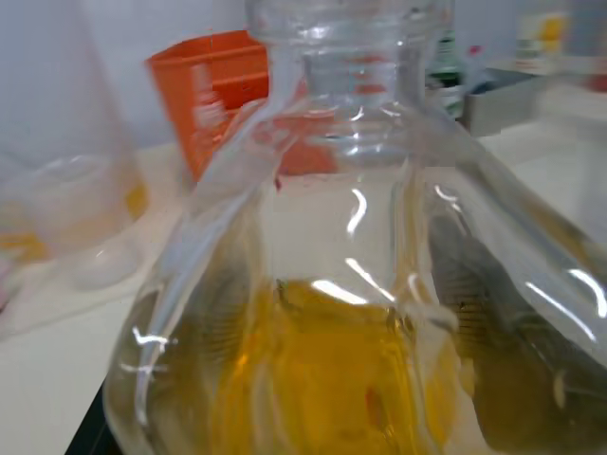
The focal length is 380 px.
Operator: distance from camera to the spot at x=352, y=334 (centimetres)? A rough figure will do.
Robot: 11 cm.
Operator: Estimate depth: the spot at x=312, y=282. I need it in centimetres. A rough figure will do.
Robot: 13 cm.
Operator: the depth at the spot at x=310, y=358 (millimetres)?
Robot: 94 mm.
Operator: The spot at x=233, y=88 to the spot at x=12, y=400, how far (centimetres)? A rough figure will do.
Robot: 26 cm.
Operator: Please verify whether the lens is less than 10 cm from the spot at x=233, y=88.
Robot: No.
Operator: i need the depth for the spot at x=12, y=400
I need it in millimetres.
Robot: 224 mm.
